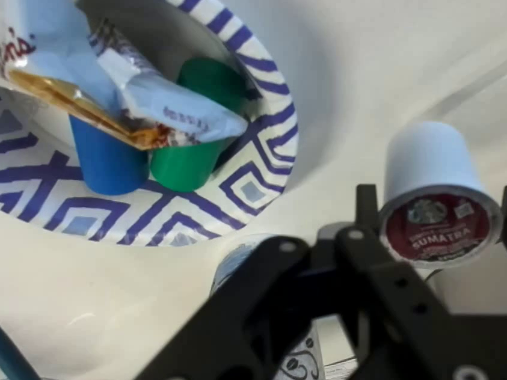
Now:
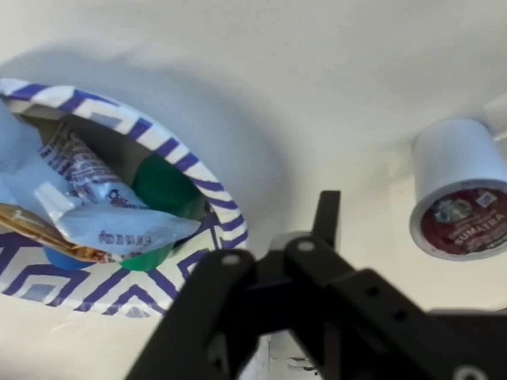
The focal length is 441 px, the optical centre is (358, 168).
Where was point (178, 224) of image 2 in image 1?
[229, 119]
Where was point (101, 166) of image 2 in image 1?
[147, 62]
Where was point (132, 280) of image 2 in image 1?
[174, 208]
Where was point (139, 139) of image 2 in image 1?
[193, 10]
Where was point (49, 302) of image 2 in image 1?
[91, 236]
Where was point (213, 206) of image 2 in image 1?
[264, 92]
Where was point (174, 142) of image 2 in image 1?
[228, 13]
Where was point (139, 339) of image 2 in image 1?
[173, 295]
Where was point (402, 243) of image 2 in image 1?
hidden
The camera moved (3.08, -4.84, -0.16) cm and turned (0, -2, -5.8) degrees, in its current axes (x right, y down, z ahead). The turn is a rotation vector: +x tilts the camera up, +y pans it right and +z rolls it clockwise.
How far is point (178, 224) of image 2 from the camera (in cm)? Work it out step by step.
Same point in image 1: (229, 119)
Lens distortion: small
Corrected for the turn = (229, 119) rotated by (0, 2, 5.8) degrees = (251, 108)
Disparity in y = 108 - 224 = -116 px
Pixels from centre = 108 - 168 = -60 px
Depth = (focal length * move down - pixels from centre * move ahead) / disparity = (441 * (-4.84) - (-60) * (-0.16)) / (-116) = (-2134.44 - 9.6) / (-116) = -2144.04 / (-116) = 18.5 cm
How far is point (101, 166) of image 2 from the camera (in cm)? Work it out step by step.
Same point in image 1: (147, 62)
Lens distortion: small
Corrected for the turn = (147, 62) rotated by (0, 2, 5.8) degrees = (177, 44)
Disparity in y = 44 - 166 = -122 px
Pixels from centre = 44 - 168 = -124 px
Depth = (focal length * move down - pixels from centre * move ahead) / disparity = (441 * (-4.84) - (-124) * (-0.16)) / (-122) = (-2134.44 - 19.84) / (-122) = -2154.28 / (-122) = 17.7 cm
